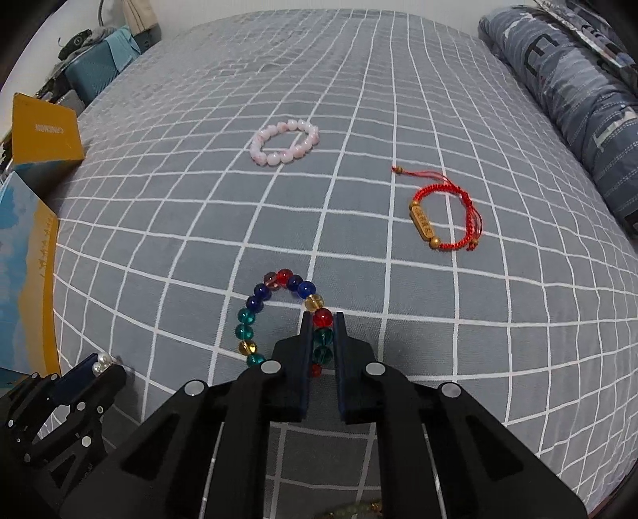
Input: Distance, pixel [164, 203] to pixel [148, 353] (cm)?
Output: approximately 13.3 cm
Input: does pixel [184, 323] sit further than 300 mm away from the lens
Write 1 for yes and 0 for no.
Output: 0
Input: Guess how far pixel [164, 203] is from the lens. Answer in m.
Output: approximately 0.186 m
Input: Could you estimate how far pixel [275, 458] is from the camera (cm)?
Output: approximately 10.4 cm
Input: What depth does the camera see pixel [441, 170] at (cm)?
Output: approximately 20.6 cm
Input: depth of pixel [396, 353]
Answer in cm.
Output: approximately 13.3 cm
